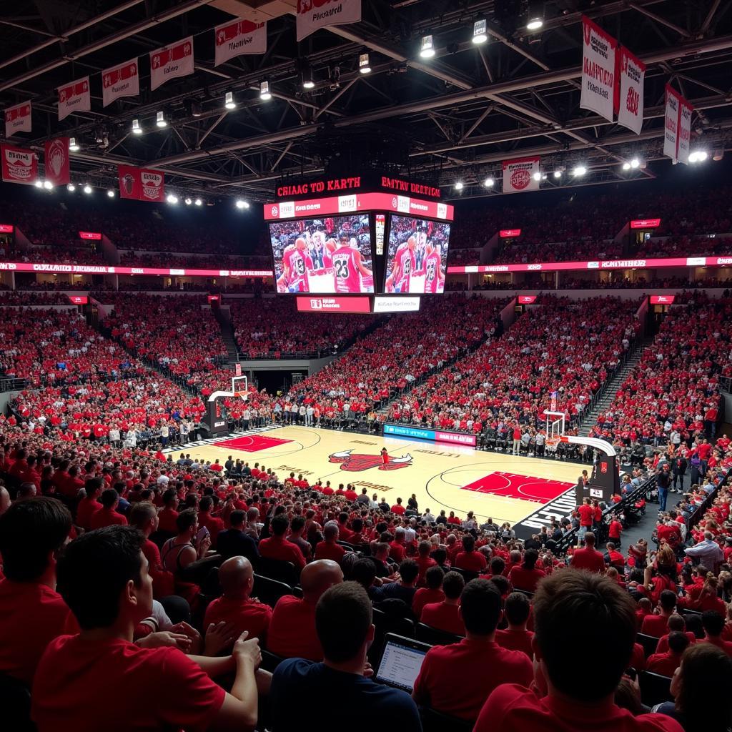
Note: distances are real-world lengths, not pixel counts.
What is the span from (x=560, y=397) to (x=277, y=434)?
13.9 meters

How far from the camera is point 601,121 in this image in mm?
19406

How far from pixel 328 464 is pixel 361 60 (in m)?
14.8

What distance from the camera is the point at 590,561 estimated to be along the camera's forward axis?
891 centimetres

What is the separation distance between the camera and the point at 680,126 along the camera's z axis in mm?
15203

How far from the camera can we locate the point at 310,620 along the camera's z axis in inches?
145

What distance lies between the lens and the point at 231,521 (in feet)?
22.0

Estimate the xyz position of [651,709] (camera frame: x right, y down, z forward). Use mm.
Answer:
(1896, 2280, 3914)

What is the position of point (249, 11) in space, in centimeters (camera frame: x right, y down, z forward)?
(-235, -718, 1193)

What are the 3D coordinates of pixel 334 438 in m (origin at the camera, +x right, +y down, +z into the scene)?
(-1.53, 3.57, 29.05)

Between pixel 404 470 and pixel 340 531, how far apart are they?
13.5m

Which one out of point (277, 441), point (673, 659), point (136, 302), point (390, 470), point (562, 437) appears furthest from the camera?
point (136, 302)

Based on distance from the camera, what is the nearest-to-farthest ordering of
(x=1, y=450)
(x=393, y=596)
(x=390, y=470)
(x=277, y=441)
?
(x=393, y=596)
(x=1, y=450)
(x=390, y=470)
(x=277, y=441)

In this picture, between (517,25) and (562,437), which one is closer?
(517,25)

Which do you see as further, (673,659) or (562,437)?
(562,437)

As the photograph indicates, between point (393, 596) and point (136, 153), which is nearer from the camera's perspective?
point (393, 596)

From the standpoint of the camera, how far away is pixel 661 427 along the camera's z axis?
2231 cm

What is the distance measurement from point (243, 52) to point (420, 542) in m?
10.8

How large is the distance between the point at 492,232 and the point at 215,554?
126 feet

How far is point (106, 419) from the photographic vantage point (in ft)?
86.3

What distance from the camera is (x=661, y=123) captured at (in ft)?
74.3

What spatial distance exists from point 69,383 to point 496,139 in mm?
22911

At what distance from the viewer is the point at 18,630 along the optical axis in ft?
8.67
